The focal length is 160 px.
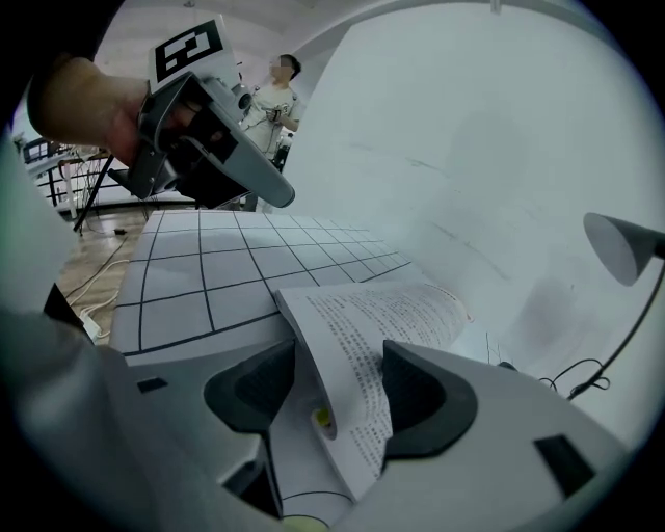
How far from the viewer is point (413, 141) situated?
1.406 feet

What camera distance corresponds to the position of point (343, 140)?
652mm

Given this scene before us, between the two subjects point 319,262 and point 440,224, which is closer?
point 319,262

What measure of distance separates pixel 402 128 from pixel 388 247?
1.506 feet

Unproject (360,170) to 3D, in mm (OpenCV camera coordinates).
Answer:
(108, -400, 604)

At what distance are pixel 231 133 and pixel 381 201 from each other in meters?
0.548

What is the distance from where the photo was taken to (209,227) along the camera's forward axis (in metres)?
0.223

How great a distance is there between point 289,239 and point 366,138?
606mm

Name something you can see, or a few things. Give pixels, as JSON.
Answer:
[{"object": "book", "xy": [384, 312]}]

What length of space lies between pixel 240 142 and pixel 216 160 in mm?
23

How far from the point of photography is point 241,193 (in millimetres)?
134

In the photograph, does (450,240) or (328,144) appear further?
(328,144)

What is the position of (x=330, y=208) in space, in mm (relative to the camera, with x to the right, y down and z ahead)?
(-19, -277, 740)

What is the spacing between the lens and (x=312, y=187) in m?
0.845

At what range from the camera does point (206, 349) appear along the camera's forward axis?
9.9 centimetres

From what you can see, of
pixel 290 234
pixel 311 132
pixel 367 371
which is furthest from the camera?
pixel 311 132

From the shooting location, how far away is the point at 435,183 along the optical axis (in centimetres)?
40.3

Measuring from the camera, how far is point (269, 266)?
214mm
